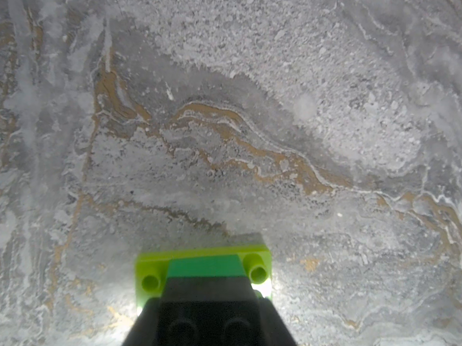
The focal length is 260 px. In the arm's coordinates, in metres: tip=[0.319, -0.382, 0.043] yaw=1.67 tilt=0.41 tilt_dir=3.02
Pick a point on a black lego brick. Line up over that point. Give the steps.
Black lego brick: pixel (208, 334)
Going straight down, the gripper lands at: (210, 314)
Error right in the image ≈ -0.002 m
Error up in the image ≈ 0.002 m
Image right, in the arm's axes = (cos(yaw), sin(yaw)) = (cos(1.67), sin(1.67)) = (-0.099, 0.995)
Image up, in the arm's axes = (-sin(yaw), cos(yaw)) = (-0.995, -0.099)
Move = error right * image right + error up * image up = -0.002 * (-0.099, 0.995) + 0.002 * (-0.995, -0.099) = (-0.002, -0.002) m
New position = tip + move = (0.319, -0.382) + (-0.002, -0.002) = (0.317, -0.384) m
Length of the move = sqrt((-0.002)^2 + (-0.002)^2) = 0.003 m
Lined up before the move (within 0.02 m)? 0.003 < 0.02, so yes
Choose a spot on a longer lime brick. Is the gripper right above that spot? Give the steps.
Longer lime brick: pixel (259, 264)
Going straight down, the gripper lands at: (210, 314)
Error right in the image ≈ 0.024 m
Error up in the image ≈ 0.008 m
Image right, in the arm's axes = (cos(yaw), sin(yaw)) = (cos(1.67), sin(1.67)) = (-0.099, 0.995)
Image up, in the arm's axes = (-sin(yaw), cos(yaw)) = (-0.995, -0.099)
Move = error right * image right + error up * image up = 0.024 * (-0.099, 0.995) + 0.008 * (-0.995, -0.099) = (-0.010, 0.023) m
New position = tip + move = (0.319, -0.382) + (-0.010, 0.023) = (0.309, -0.359) m
Length of the move = sqrt((-0.010)^2 + 0.023^2) = 0.025 m
Lined up (within 0.02 m)? 0.025 >= 0.02, so no
